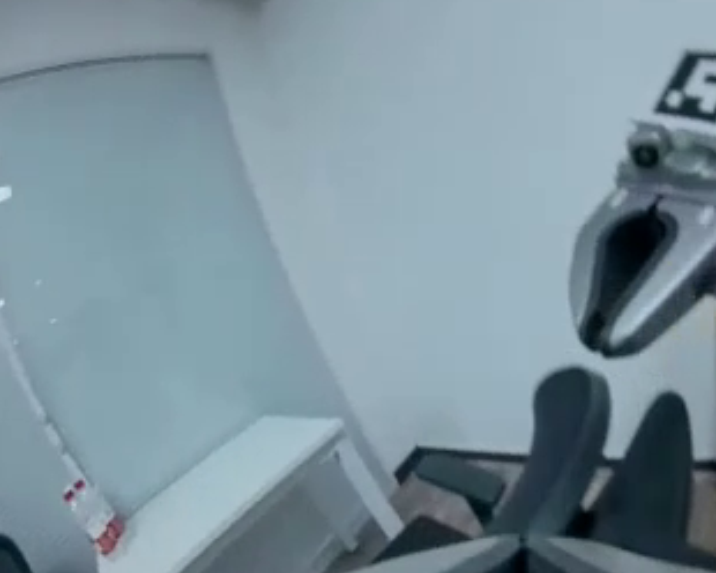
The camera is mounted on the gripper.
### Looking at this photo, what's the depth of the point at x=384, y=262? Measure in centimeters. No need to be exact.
approximately 136 cm

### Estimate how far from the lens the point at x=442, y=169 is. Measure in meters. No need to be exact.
approximately 1.11 m

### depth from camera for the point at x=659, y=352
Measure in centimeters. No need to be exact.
approximately 77 cm

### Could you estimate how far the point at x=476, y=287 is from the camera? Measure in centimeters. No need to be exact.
approximately 113 cm

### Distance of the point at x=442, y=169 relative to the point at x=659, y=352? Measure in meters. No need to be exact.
approximately 0.90 m

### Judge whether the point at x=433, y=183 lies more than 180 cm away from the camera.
no

